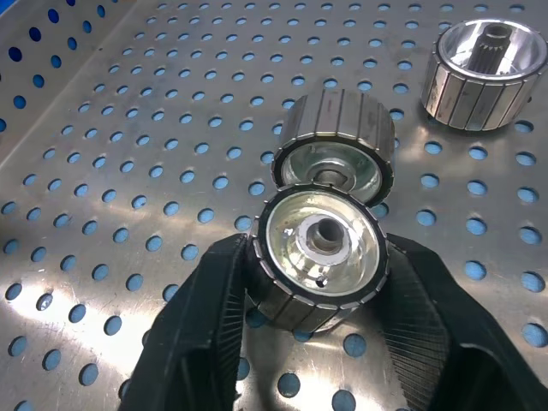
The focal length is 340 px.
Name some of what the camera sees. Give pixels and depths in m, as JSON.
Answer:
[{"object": "metal rollers", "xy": [318, 257], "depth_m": 0.088}]

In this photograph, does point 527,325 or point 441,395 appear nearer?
point 441,395

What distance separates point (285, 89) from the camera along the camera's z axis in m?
0.166

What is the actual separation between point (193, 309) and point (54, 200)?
0.118m

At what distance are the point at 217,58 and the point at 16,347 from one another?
160 millimetres

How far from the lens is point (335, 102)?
0.107 meters

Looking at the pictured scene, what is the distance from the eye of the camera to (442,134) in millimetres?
138

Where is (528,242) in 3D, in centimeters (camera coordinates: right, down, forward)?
(8.5, 1.2, 11.0)

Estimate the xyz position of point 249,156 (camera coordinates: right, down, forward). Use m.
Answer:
(-0.009, -0.021, 0.146)

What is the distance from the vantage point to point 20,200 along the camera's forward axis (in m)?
0.153

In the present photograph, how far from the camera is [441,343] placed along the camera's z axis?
6.3 centimetres

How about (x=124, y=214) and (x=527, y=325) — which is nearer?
(x=527, y=325)

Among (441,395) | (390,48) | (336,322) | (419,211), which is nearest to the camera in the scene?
(441,395)

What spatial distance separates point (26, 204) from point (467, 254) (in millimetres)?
180

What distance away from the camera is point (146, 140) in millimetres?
163

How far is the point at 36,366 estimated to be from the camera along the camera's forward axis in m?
0.111

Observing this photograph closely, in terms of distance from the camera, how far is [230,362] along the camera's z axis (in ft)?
0.242

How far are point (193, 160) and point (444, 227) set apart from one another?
104 millimetres
